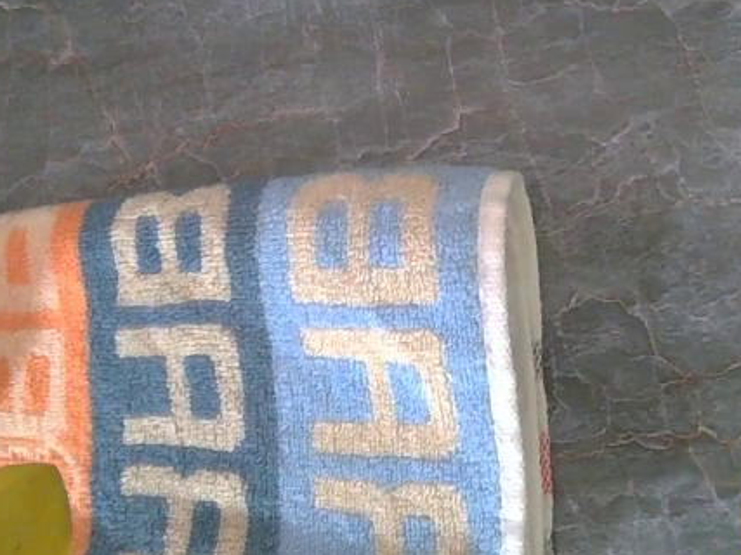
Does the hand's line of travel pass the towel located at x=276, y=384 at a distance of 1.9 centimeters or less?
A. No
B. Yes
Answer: A
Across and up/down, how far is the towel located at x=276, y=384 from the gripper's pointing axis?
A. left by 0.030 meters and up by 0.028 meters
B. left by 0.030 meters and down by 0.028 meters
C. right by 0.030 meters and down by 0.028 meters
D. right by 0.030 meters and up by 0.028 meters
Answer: B
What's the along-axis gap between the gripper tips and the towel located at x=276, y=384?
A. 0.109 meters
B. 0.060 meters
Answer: B
